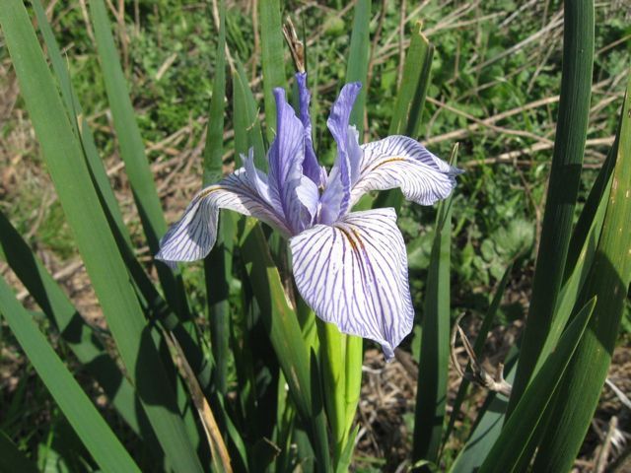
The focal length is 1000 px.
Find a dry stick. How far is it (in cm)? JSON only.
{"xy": [519, 109], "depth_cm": 67.6}
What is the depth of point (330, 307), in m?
0.301
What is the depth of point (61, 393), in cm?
33.6
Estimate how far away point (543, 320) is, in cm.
33.8
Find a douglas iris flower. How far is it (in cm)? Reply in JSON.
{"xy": [325, 218], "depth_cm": 33.6}
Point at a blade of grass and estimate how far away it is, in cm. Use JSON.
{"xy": [436, 341], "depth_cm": 39.7}
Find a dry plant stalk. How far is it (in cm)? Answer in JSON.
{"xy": [476, 366], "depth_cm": 37.4}
